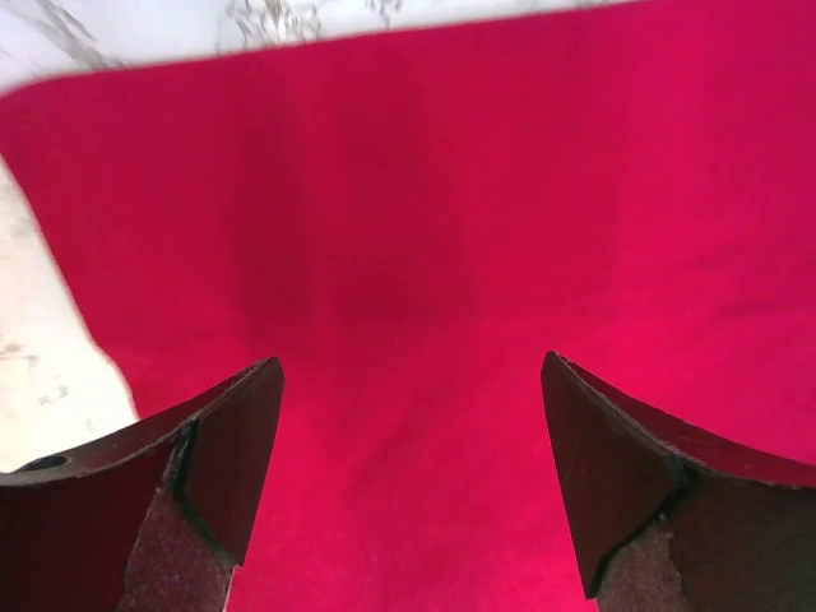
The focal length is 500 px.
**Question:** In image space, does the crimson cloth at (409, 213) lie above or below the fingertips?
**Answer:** above

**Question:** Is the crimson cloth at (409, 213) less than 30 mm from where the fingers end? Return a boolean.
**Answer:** false

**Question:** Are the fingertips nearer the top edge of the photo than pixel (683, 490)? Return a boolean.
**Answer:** true

